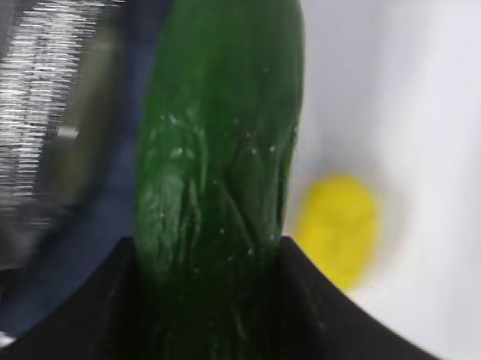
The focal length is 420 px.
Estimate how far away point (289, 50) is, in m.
0.09
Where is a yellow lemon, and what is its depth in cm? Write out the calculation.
Location: (336, 228)
Edges: (299, 217), (375, 244)
Apparent span = sqrt((375 - 299)**2 + (244 - 217)**2) = 81 px
Actual span ~ 4.9 cm
Distance from the camera = focal length * actual span / apparent span = 420 * 4.9 / 81 = 25.4 cm
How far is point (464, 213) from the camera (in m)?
0.23
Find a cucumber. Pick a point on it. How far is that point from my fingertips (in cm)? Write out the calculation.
Where the fingertips would meet: pixel (203, 264), depth ~ 12.1 cm
Cucumber: pixel (218, 137), depth ~ 8.6 cm
Forward = object depth - fingertip depth = 8.6 - 12.1 = -3.5 cm
Right of the fingertips ~ 0.3 cm
Down from the fingertips ~ -3.3 cm
Total distance = sqrt(forward**2 + right**2 + down**2) = sqrt((-3.5)**2 + 0.3**2 + (-3.3)**2) = 4.8 cm
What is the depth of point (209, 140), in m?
0.09
